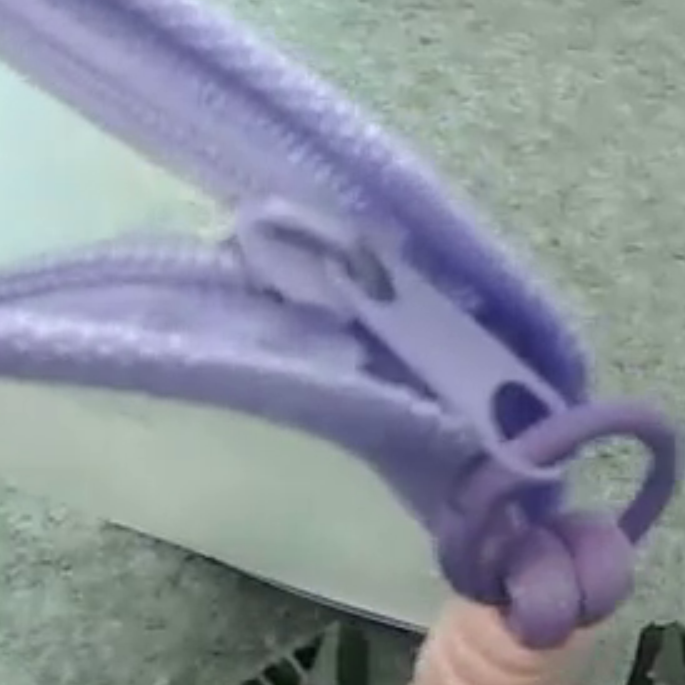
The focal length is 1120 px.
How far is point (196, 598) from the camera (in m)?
0.263
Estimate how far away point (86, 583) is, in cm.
26.3
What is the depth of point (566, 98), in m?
0.372
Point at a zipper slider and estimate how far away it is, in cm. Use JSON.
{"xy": [303, 253], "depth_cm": 10.1}
